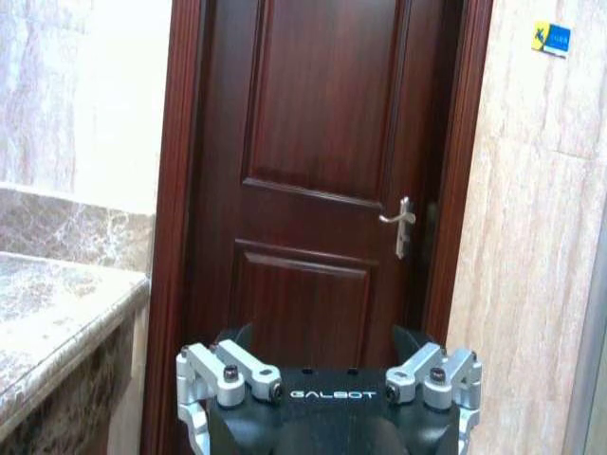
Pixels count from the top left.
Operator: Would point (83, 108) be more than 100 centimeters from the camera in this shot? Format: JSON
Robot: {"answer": false}
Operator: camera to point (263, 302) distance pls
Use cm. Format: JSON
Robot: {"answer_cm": 92.7}
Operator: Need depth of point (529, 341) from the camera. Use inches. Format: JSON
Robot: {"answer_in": 38.0}
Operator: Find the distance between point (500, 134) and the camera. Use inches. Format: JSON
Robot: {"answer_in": 35.4}
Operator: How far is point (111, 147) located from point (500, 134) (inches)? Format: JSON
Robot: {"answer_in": 42.2}
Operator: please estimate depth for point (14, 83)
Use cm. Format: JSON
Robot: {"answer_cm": 73.7}
